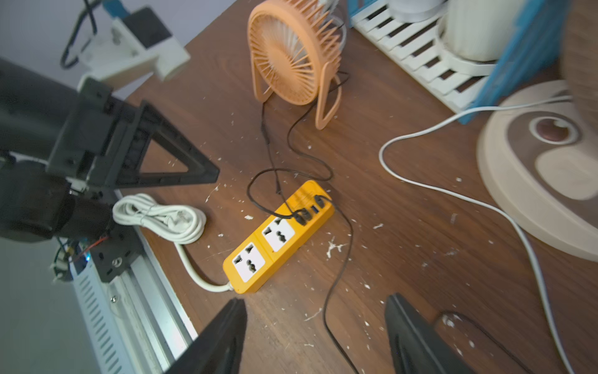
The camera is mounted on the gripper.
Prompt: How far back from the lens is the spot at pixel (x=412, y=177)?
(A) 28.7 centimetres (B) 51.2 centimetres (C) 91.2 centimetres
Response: A

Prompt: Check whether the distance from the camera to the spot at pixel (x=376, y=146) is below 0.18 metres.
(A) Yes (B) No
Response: B

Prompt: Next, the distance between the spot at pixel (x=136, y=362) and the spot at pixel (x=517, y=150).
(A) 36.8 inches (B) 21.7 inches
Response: B

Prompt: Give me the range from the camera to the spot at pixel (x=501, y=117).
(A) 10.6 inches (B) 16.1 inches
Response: A

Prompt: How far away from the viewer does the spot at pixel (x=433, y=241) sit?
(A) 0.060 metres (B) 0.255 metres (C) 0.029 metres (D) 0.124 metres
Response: B

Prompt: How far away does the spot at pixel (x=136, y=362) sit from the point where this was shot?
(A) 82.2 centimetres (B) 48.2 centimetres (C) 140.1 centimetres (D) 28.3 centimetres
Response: D

